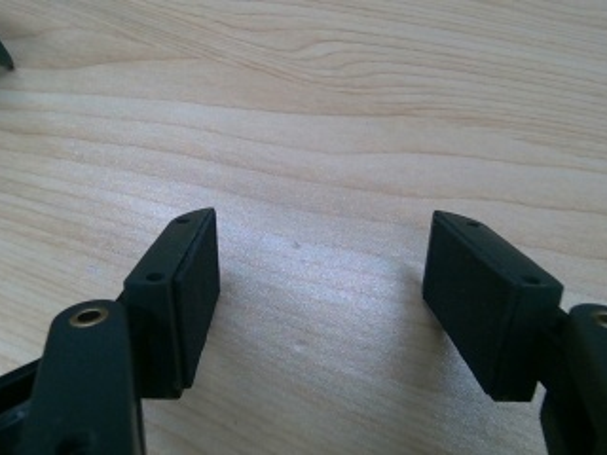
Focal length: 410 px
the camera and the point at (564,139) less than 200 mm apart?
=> yes
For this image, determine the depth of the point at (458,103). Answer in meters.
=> ~0.142 m
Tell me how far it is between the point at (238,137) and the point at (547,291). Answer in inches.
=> ~3.8 in
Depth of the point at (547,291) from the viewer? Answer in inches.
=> ~2.6 in
